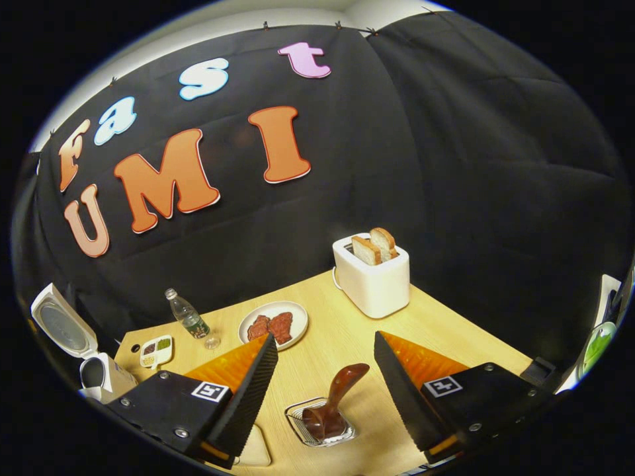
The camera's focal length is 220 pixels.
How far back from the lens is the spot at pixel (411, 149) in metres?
0.844
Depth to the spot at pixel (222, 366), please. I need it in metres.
0.089
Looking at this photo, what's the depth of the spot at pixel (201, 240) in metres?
0.691
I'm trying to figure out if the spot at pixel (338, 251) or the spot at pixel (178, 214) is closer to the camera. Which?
spot at pixel (338, 251)
